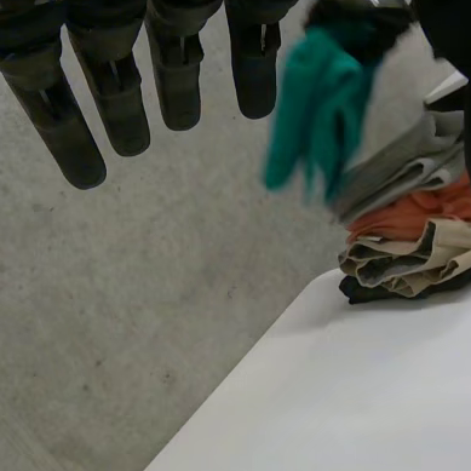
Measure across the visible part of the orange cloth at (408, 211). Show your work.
Physical span ~ 6.2 cm
Edges: (404, 196), (417, 239)
Span in the image = sqrt((417 - 404)**2 + (239 - 196)**2) = 45 px
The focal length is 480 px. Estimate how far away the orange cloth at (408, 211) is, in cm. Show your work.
Distance = focal length * physical span / span in the image = 480 * 6.2 / 45 = 66.1 cm
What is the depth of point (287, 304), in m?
1.000
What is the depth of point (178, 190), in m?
0.867
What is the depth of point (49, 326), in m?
0.662
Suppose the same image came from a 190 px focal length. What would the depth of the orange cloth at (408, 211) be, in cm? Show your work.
Distance = focal length * physical span / span in the image = 190 * 6.2 / 45 = 26.2 cm
